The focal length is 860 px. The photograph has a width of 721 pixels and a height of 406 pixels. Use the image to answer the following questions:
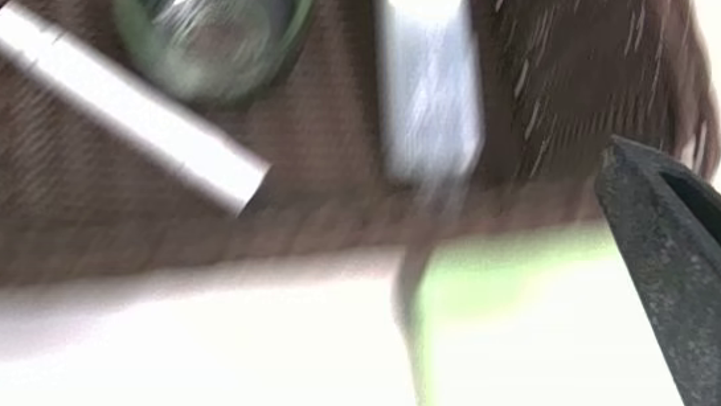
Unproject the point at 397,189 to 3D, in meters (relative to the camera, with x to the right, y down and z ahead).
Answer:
(0.014, -0.006, 0.374)

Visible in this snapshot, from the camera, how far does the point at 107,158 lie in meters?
0.361

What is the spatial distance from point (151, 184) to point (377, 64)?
11.5 cm

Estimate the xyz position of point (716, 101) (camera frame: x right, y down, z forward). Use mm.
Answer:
(112, -33, 293)

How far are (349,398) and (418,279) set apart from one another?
0.059m

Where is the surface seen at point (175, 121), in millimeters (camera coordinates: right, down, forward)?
(-77, -34, 347)

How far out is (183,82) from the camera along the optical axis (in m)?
0.368

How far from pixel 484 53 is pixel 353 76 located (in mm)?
61

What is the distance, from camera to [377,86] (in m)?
0.387

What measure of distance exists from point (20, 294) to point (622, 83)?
8.81 inches

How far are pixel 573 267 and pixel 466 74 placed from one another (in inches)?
3.69

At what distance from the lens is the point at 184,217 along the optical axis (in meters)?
0.354

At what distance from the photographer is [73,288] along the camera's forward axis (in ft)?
0.885

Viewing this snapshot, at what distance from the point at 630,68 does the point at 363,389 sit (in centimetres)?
16.1

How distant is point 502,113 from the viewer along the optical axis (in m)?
0.391

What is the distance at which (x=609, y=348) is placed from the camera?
0.366 m

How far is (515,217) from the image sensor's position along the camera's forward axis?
0.284 m

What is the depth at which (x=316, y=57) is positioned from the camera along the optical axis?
15.28 inches
